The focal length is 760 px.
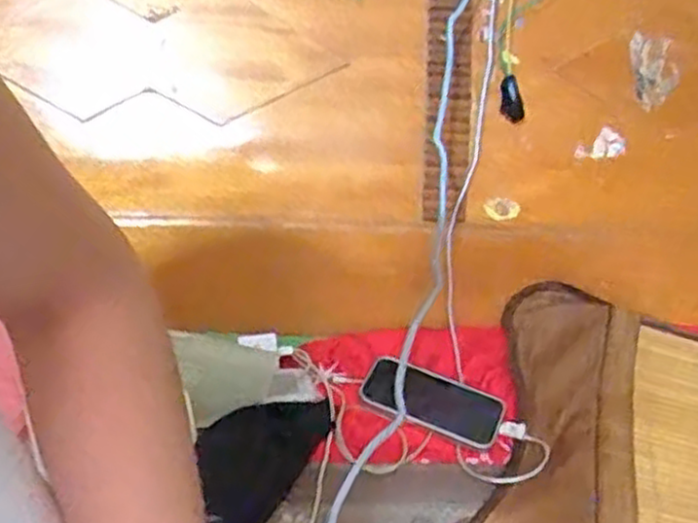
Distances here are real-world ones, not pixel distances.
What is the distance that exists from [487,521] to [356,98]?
0.475 metres

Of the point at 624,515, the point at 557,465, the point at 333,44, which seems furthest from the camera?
the point at 333,44

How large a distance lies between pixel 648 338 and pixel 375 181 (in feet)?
1.129

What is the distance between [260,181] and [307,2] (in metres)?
0.214

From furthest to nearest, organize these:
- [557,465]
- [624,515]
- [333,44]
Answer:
[333,44] → [557,465] → [624,515]

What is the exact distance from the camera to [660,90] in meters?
0.850

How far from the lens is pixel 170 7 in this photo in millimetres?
862

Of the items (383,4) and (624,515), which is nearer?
(624,515)

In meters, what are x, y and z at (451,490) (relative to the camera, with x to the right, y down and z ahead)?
(0.096, 0.215, 0.722)

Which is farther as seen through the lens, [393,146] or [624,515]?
[393,146]

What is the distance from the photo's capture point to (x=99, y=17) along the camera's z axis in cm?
86.5

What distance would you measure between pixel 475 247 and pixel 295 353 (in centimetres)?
24.2

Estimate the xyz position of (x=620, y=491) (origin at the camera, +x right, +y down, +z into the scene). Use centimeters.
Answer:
(23.4, 19.9, 66.8)

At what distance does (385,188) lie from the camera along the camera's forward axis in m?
0.891

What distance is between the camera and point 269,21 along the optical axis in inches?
34.34

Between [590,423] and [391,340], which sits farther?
[391,340]

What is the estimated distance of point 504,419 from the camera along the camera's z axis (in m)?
0.803

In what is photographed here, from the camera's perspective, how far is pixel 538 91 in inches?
34.23

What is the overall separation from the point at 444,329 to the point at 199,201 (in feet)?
1.060

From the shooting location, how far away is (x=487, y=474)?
75.1cm

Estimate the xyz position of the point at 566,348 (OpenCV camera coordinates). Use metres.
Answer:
(0.234, 0.094, 0.834)

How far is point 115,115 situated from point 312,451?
0.448m

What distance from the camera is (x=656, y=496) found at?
0.662 m
